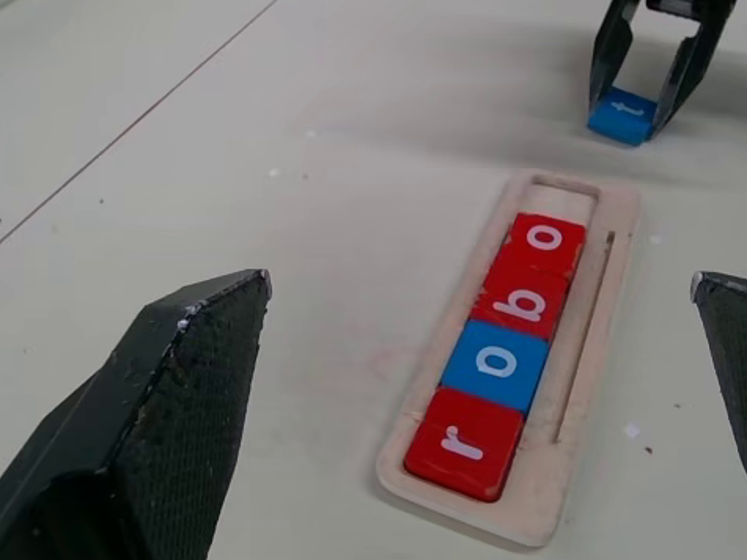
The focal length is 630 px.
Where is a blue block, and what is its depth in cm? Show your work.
Position in the image: (497, 362)
Edges: (454, 349), (538, 378)
Apparent size = √((538 − 454)² + (378 − 349)²) = 89 px
Actual size ≈ 3.0 cm
Distance = focal length × actual size / apparent size = 630 × 3.0 / 89 = 21.2 cm
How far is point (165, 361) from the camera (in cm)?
6.7
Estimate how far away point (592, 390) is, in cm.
21.4
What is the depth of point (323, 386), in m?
0.212
